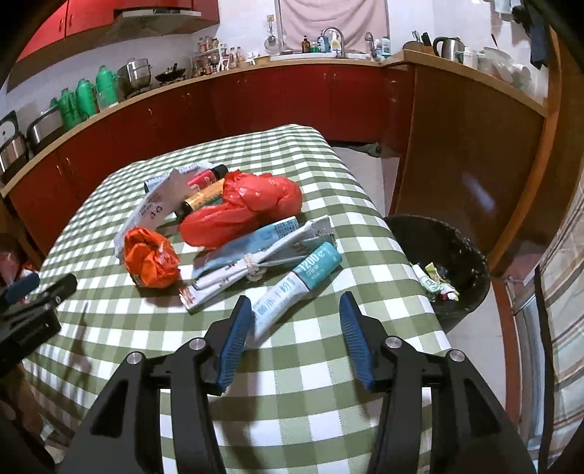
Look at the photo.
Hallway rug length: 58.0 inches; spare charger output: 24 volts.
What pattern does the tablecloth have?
Green and white stripes
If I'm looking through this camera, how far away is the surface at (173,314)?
13.2 cm
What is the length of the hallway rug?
58.0 inches
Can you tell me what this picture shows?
A black gripper with blue-grey tips reaches over a table strewn with crumpled wrappers and other items, in a kitchen with a black bin on the floor.
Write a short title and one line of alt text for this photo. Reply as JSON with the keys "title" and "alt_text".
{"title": "Cluttered Kitchen Table", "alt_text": "A gripper reaches over a table with crumpled wrappers and other items on it, in a kitchen with dark red cabinets."}
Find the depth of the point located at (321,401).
9.0 cm
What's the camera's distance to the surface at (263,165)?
28.1 cm
